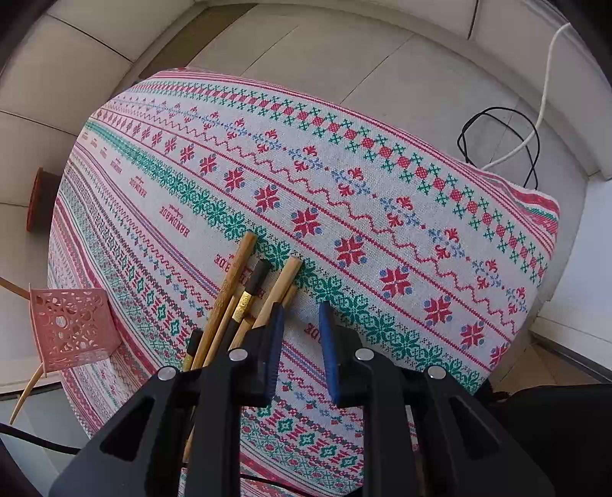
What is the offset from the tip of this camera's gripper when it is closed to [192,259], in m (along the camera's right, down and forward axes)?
(-0.075, -0.032, 0.019)

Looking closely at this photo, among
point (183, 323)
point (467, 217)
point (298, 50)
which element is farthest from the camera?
point (298, 50)

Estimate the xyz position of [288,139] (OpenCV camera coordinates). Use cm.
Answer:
(-0.8, -6.9, 13.1)

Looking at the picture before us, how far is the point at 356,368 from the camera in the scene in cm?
7.5

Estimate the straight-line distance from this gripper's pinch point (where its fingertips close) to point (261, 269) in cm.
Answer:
3.6

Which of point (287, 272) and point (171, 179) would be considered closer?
point (287, 272)

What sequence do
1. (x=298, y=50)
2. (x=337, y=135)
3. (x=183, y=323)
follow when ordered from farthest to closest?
(x=298, y=50)
(x=183, y=323)
(x=337, y=135)

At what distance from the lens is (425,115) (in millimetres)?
339

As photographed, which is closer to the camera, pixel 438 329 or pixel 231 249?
pixel 438 329

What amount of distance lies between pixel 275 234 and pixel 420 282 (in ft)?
0.27

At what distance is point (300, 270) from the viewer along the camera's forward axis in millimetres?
126

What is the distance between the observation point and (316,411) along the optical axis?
0.392 ft

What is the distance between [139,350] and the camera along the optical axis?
16.8 centimetres

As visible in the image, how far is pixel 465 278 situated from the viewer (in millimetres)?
100

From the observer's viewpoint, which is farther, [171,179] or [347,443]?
[171,179]

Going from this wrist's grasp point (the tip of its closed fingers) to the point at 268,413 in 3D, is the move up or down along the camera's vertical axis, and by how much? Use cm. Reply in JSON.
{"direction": "down", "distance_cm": 7.0}

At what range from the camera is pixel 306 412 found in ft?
0.40

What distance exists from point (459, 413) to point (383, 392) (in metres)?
0.03

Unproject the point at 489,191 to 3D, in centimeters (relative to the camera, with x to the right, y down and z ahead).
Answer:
(10.6, -3.5, 9.8)

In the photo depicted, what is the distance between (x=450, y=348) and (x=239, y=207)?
0.15m

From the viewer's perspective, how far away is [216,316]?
0.444 ft

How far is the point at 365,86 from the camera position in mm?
372

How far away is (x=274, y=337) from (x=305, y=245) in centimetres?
5.3

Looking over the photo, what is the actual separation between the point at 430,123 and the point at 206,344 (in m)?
0.47

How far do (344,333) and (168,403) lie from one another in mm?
73

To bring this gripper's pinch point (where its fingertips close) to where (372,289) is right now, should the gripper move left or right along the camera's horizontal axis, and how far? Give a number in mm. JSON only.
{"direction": "right", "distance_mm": 35}

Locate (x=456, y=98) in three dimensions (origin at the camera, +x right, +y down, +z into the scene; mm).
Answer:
(307, -307, 317)
